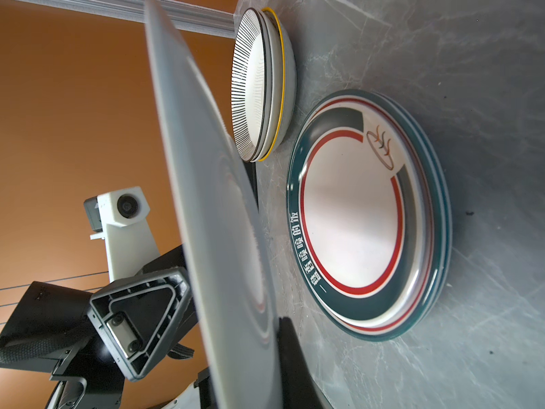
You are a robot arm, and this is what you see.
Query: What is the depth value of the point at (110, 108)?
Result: 22.8 in from the camera.
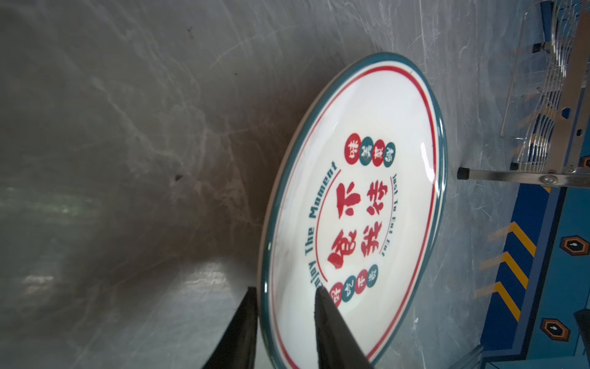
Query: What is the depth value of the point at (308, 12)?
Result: 4.7 in from the camera.
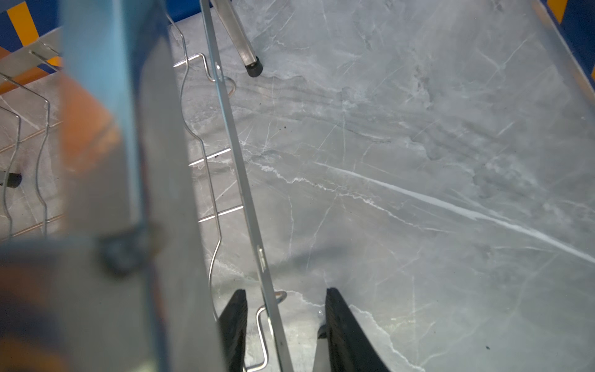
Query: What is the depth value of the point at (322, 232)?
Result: 6.7 in from the camera.
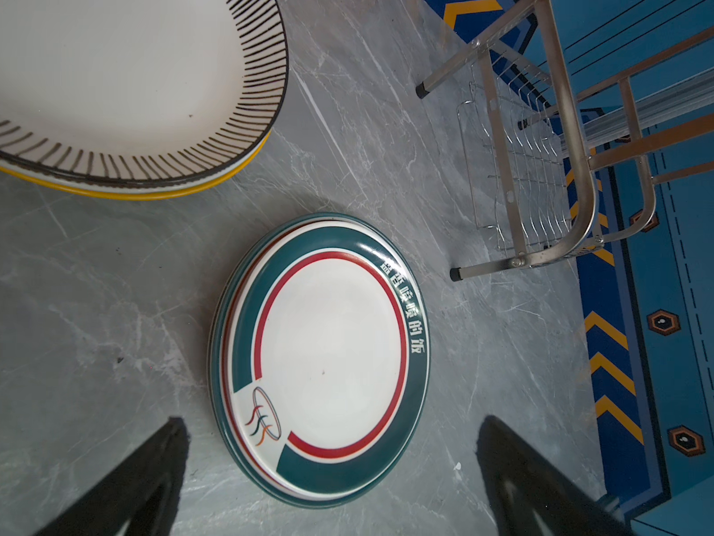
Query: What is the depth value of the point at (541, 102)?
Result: 27.2 in from the camera.
